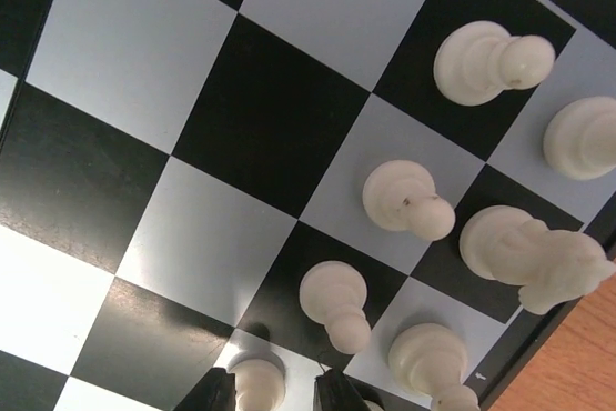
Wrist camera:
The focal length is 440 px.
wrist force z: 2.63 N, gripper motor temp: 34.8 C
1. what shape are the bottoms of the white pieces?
They have round bases.
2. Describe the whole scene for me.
A wrist camera looks down at a chessboard with dark and light squares. White chess pieces stand toward the right and bottom of the view, with two dark gripper fingertips at the bottom edge. A bit of wooden surface shows past the board in the lower right corner.
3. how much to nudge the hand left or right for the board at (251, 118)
0.6 cm left
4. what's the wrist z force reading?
2.63 N
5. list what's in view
chessboard, white chess pieces, gripper fingers, wooden surface
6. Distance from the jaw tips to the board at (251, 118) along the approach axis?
Approximately 2.2 cm
